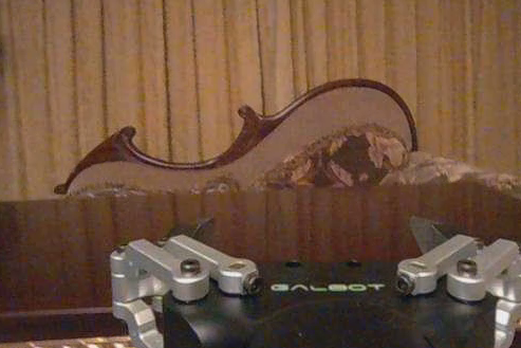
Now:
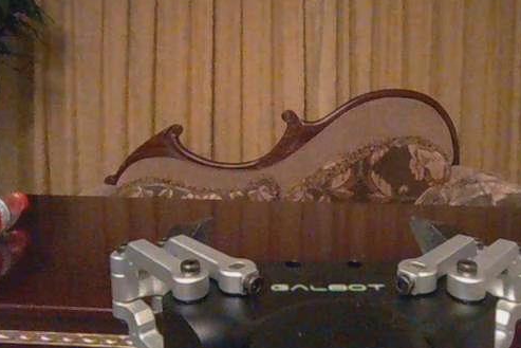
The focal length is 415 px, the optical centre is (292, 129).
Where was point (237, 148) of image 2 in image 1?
[193, 148]
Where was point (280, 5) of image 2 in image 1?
[232, 1]
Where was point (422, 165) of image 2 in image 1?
[380, 152]
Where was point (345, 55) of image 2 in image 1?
[300, 49]
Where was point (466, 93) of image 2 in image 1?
[421, 82]
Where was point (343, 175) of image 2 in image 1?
[303, 167]
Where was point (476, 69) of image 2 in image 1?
[429, 57]
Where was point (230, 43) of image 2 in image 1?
[183, 41]
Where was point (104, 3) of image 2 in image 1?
[44, 4]
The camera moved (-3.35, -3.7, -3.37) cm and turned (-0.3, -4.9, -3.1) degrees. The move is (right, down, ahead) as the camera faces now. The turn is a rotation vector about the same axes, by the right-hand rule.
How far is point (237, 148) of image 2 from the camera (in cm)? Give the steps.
Match in image 1: (193, 148)
Lens distortion: small
With the camera's turn undone = (193, 148) rotated by (0.3, 4.9, 3.1) degrees = (229, 141)
Disparity in x = 229 - 237 = -8 px, too small to triangulate
Depth by eye ~ 255.5 cm
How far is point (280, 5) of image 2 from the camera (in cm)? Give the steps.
Match in image 1: (232, 1)
Lens distortion: small
With the camera's turn undone = (232, 1) rotated by (0.3, 4.9, 3.1) degrees = (275, -2)
Disparity in y = -2 - 5 = -7 px, too small to triangulate
Depth by eye ~ 247.8 cm
